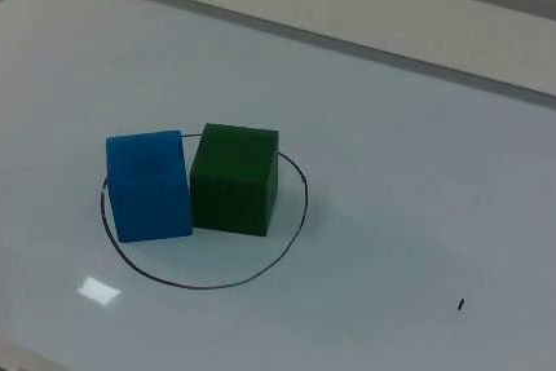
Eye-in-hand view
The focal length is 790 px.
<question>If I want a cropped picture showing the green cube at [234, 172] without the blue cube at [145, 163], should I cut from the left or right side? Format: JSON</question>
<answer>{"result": "left"}</answer>
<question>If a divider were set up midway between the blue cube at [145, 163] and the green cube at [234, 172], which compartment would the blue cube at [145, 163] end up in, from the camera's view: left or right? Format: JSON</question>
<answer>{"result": "left"}</answer>
